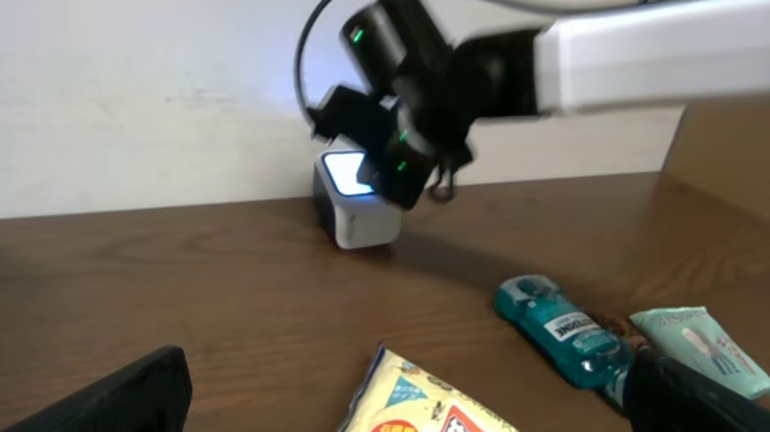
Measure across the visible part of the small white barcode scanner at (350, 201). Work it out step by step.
True size ≈ 13.8 cm
Opposite edges: (319, 155), (378, 243)
Apparent size = sqrt((378 - 319)^2 + (243 - 155)^2) = 106 px
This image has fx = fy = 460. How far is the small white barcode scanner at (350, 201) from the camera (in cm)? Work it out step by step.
Depth = focal length * true size / apparent size = 460 * 13.8 / 106 = 59.9 cm
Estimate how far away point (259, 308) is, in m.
0.45
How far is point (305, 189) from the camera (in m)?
0.68
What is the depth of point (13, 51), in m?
0.47
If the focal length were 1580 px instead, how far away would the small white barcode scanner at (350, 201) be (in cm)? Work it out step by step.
Depth = focal length * true size / apparent size = 1580 * 13.8 / 106 = 205.7 cm
